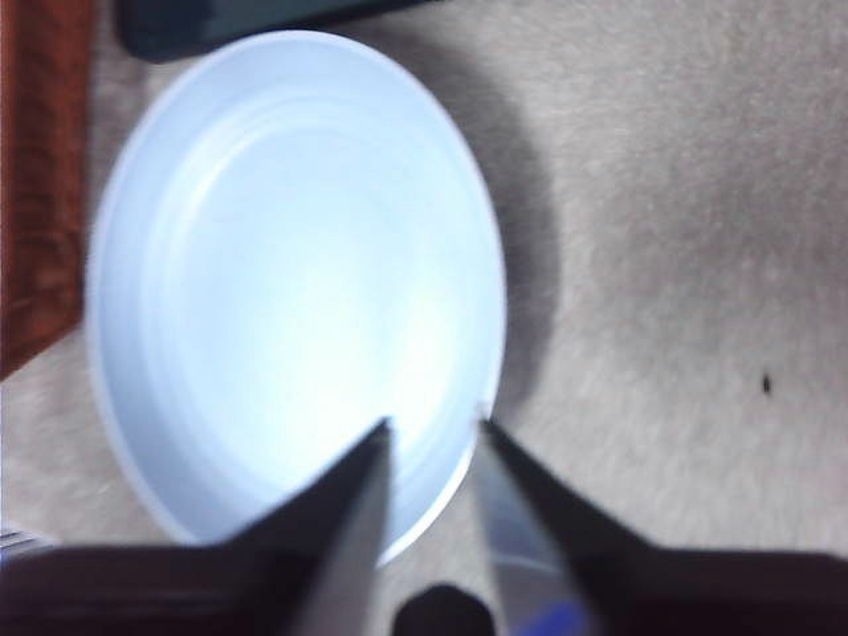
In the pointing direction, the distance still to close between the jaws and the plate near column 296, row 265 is 12.9 centimeters.
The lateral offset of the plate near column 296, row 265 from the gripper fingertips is 5.7 centimeters left.
